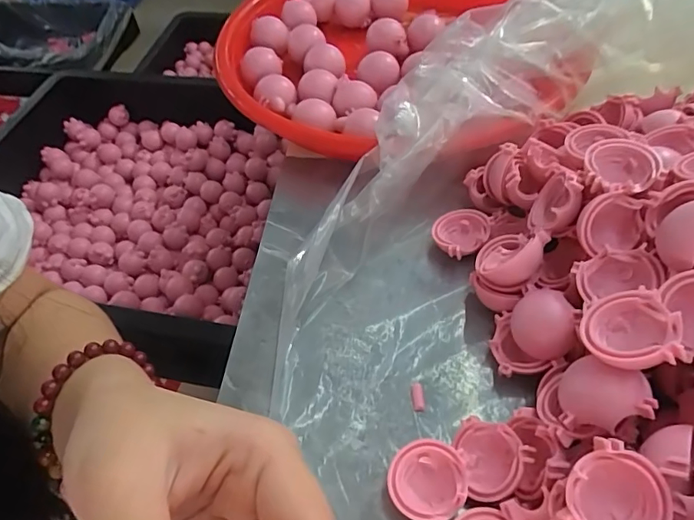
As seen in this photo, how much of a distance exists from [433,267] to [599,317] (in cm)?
9.9

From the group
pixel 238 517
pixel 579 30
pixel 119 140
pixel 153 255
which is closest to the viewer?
pixel 238 517

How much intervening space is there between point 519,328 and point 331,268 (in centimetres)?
9.4

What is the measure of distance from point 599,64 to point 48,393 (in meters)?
0.358

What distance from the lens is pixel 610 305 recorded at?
181mm

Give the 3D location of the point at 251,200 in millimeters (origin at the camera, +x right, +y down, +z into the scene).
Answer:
(-124, -77, 653)

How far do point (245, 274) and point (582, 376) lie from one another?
0.431 meters

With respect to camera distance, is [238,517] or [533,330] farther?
[533,330]

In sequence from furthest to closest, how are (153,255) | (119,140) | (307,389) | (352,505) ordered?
(119,140), (153,255), (307,389), (352,505)

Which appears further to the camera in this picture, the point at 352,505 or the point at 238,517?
the point at 352,505

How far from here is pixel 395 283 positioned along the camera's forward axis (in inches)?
10.38

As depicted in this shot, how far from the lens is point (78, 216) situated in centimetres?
63.5

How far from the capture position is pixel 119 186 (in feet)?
2.174

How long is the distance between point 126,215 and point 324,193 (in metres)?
0.423

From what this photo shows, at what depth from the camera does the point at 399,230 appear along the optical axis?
28.1 centimetres

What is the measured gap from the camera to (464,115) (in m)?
0.254

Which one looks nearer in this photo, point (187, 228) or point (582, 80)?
point (582, 80)

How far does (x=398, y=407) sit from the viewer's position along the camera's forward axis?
0.221 m

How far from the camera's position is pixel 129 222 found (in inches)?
24.39

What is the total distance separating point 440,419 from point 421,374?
2.2 centimetres

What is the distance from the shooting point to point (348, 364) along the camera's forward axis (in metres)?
0.231

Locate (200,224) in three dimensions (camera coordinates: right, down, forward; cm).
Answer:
(-18.3, -4.5, 62.8)

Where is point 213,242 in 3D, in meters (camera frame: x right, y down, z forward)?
(-0.159, -0.020, 0.593)
